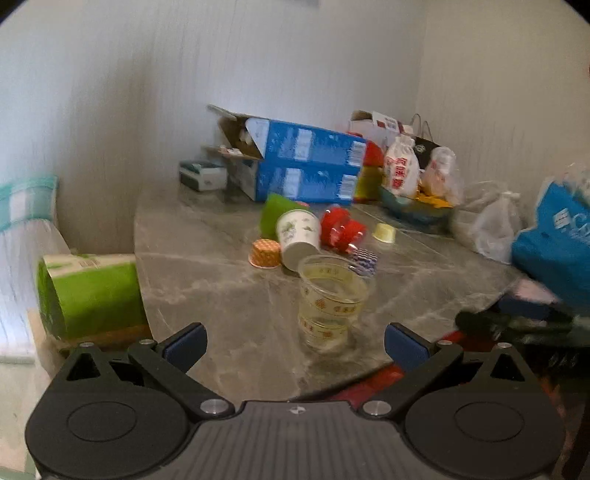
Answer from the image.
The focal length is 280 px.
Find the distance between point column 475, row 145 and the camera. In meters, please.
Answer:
0.857m
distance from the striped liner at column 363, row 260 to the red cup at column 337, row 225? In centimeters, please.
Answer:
8.1cm
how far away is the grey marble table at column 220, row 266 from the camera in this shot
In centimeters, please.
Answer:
37.0cm
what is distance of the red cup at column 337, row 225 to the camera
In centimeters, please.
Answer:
44.5cm
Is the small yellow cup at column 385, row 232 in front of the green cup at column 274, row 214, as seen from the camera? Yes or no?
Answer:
No
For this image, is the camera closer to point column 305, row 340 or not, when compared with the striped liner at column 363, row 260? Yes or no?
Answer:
Yes
